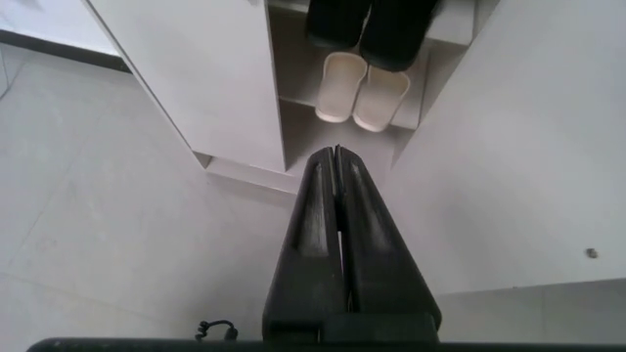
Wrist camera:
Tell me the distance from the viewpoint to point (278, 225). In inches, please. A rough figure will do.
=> About 37 inches from the camera.
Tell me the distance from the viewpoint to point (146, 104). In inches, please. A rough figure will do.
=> About 42 inches from the camera.
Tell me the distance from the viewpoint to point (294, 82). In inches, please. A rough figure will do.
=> About 24 inches from the camera.
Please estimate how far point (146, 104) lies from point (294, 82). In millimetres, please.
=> ~682 millimetres
